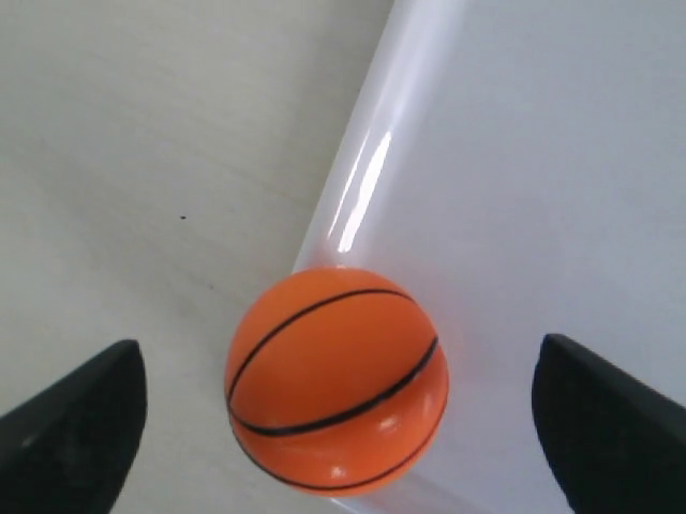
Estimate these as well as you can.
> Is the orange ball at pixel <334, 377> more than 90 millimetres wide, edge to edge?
no
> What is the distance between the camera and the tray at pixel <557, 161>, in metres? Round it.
0.15 metres
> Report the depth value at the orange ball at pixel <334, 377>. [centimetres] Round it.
12 centimetres
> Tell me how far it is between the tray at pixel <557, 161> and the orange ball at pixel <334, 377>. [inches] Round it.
4 inches
